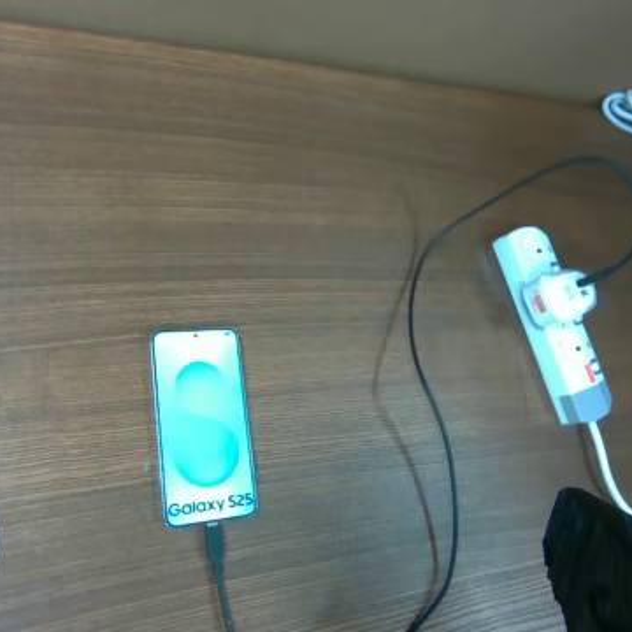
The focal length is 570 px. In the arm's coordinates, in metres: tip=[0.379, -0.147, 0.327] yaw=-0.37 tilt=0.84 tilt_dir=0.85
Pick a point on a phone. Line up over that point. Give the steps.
Phone: pixel (209, 481)
Spot straight below the gripper: (100, 505)
Gap right in the picture ≈ 0.077 m
Gap up in the picture ≈ 0.017 m
Picture right, in the arm's axes = (cos(yaw), sin(yaw)) = (cos(-0.37), sin(-0.37)) = (0.932, -0.362)
Picture up, in the arm's axes = (-sin(yaw), cos(yaw)) = (0.362, 0.932)
Move = gap right × picture right + gap up × picture up = 0.077 × (0.932, -0.362) + 0.017 × (0.362, 0.932) = (0.078, -0.012) m
New position = tip + move = (0.379, -0.147) + (0.078, -0.012) = (0.457, -0.159) m
Distance to move = √(0.078² + (-0.012)²) = 0.079 m
Lined up before the move (within 0.02 m)? 0.079 ≥ 0.02, so no
